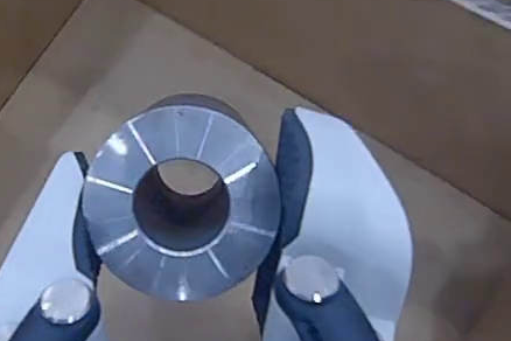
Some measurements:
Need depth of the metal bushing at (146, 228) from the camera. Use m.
approx. 0.106 meters

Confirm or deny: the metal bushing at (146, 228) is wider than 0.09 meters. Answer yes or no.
no

